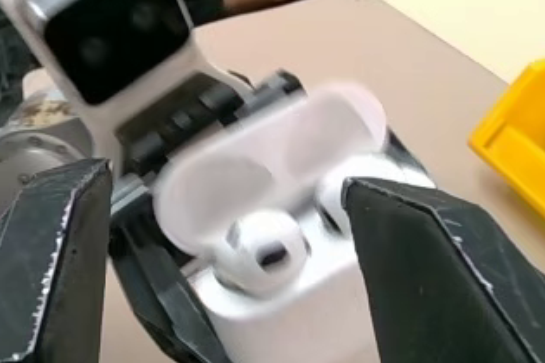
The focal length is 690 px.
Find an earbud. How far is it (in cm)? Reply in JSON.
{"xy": [263, 249], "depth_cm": 13.2}
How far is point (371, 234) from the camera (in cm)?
9.2
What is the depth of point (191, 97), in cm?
20.8
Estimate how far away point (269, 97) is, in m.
0.199
